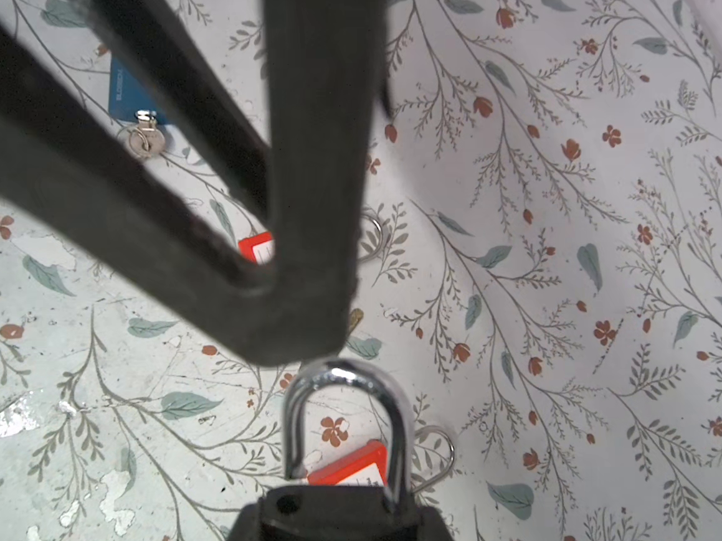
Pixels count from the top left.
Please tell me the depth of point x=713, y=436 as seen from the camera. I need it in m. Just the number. 0.307
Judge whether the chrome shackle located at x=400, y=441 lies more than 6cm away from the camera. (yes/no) Yes.
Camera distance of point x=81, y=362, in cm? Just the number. 21.6
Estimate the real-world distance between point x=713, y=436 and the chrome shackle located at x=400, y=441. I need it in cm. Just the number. 33.4
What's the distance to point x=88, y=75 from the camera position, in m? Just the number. 0.246
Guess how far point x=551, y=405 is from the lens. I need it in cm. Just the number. 28.0
